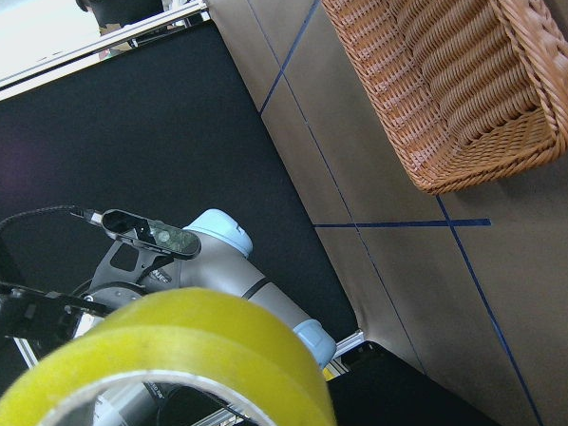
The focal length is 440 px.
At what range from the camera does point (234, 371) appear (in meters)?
0.098

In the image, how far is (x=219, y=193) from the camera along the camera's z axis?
141.6 cm

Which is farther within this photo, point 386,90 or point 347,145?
point 347,145

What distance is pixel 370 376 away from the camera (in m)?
1.171

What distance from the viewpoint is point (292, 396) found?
0.100 metres

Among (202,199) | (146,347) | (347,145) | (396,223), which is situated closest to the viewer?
(146,347)

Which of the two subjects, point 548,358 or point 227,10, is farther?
point 227,10

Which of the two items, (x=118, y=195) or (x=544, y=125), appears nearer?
(x=544, y=125)

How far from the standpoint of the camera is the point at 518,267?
54.5 centimetres

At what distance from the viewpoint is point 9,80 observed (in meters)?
1.271

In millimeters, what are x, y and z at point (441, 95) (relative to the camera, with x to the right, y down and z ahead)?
(182, -136, 512)

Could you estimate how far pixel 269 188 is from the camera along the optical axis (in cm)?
143.9

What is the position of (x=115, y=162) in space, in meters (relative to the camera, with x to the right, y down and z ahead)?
(-0.528, -0.159, 1.370)

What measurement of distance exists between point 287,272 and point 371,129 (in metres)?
0.785

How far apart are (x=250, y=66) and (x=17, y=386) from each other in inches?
49.46

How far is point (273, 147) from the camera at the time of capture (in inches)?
57.00

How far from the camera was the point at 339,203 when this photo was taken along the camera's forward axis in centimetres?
107.8

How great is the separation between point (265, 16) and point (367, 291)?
2.435 feet

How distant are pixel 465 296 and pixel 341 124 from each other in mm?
382

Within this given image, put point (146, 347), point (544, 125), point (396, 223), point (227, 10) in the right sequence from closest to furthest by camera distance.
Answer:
point (146, 347) < point (544, 125) < point (396, 223) < point (227, 10)

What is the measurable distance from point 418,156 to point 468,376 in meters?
0.516

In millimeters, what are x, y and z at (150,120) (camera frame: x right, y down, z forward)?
(-424, -294, 1392)

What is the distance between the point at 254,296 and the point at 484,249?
328 mm
